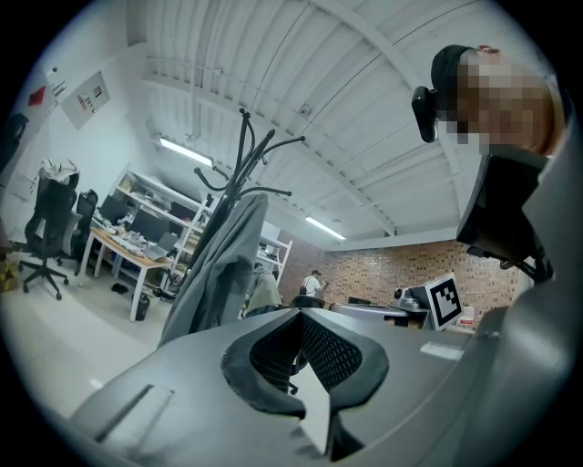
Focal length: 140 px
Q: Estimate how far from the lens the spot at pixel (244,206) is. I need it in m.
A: 0.340m
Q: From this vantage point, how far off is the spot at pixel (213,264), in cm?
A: 22.8cm
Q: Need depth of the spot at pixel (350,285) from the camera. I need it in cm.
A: 313.8cm
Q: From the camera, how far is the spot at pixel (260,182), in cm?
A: 284.4cm
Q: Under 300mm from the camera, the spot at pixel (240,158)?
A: no
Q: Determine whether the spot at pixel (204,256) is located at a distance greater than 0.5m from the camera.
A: no
